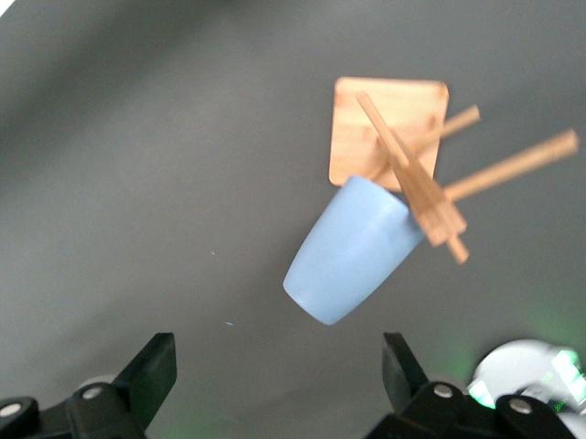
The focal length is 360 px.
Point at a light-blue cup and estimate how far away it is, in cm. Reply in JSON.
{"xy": [364, 233], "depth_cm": 25.8}
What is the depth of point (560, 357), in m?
0.624
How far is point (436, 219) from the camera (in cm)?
23.2
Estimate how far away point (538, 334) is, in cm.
63.5
